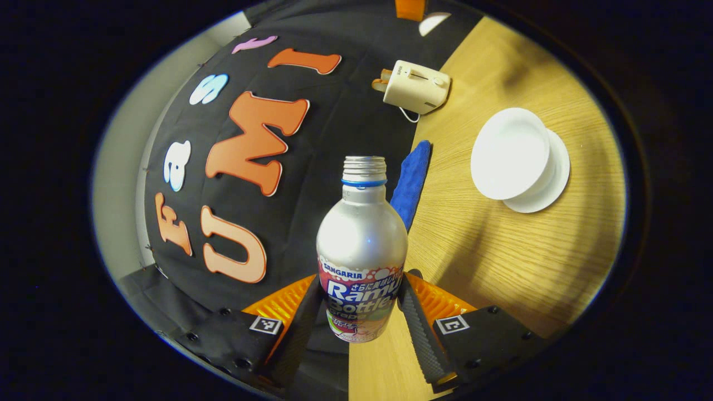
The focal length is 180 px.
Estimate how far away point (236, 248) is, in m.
0.486
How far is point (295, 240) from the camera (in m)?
0.512
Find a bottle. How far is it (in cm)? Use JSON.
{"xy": [362, 240], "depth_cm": 9.5}
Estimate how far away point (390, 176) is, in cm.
54.9
